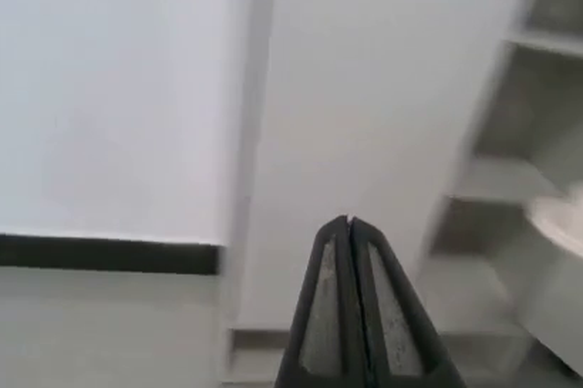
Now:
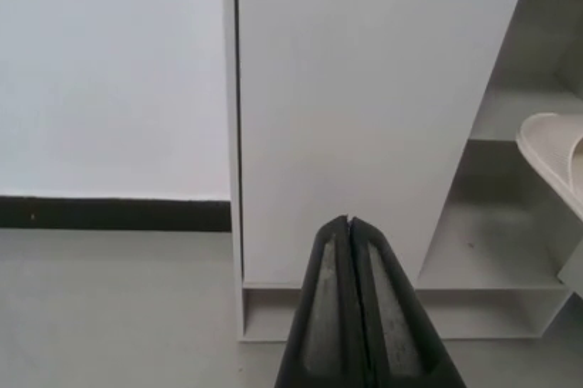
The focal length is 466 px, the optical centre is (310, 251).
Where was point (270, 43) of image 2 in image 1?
[285, 110]
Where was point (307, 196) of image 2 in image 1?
[303, 244]
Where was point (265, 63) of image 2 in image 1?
[278, 127]
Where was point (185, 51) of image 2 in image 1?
[184, 106]
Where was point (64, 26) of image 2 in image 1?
[71, 76]
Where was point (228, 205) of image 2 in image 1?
[211, 248]
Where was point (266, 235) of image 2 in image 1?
[261, 279]
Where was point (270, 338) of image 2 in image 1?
[253, 379]
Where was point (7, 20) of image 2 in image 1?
[15, 67]
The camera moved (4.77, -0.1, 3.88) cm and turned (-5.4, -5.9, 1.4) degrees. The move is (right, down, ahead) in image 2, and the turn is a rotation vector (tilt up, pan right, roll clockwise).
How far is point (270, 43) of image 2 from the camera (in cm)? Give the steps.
Same point in image 1: (285, 110)
Lens distortion: small
Without the rotation = (285, 110) rotated by (5.4, 5.9, -1.4) degrees = (329, 61)
Parallax in x = 329 - 270 = 59 px
Pixels from centre = 329 - 310 = 19 px
Depth = (focal length * move right - pixels from centre * move ahead) / parallax = (466 * 4.77 - 19 * 3.88) / 59 = (2222.82 - 73.72) / 59 = 2149.1 / 59 = 36.4 cm
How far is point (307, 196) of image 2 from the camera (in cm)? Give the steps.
Same point in image 1: (303, 244)
Lens distortion: small
Without the rotation = (303, 244) rotated by (5.4, 5.9, -1.4) degrees = (351, 199)
Parallax in x = 351 - 307 = 44 px
Pixels from centre = 351 - 310 = 41 px
Depth = (focal length * move right - pixels from centre * move ahead) / parallax = (466 * 4.77 - 41 * 3.88) / 44 = (2222.82 - 159.08) / 44 = 2063.74 / 44 = 46.9 cm
